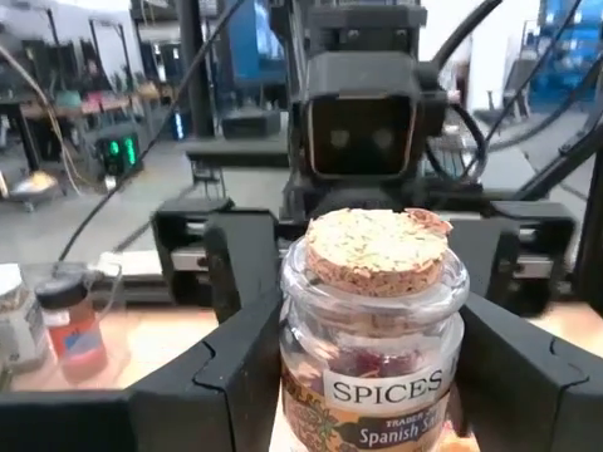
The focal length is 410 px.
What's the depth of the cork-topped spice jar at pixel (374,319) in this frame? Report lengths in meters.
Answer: About 0.074 meters.
